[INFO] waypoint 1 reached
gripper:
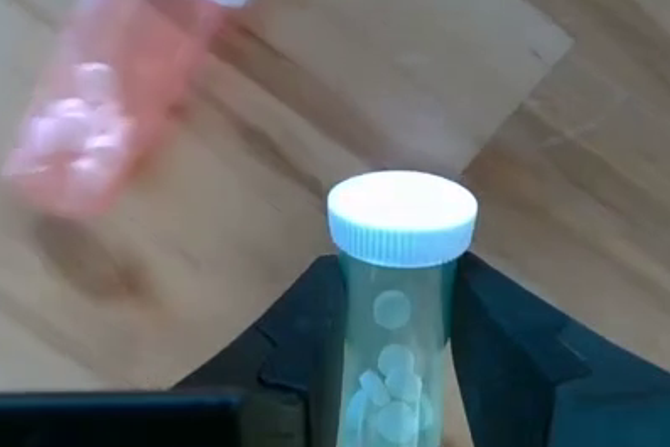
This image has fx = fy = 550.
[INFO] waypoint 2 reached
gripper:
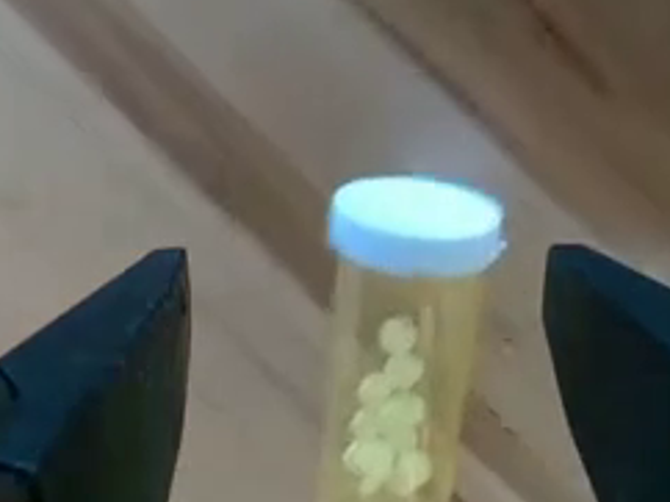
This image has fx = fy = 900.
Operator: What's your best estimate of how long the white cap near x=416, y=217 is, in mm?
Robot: It's 29 mm long.
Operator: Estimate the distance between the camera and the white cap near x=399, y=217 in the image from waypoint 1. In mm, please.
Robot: It's about 88 mm away.
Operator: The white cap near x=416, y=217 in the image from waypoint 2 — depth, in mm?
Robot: Somewhere near 147 mm.
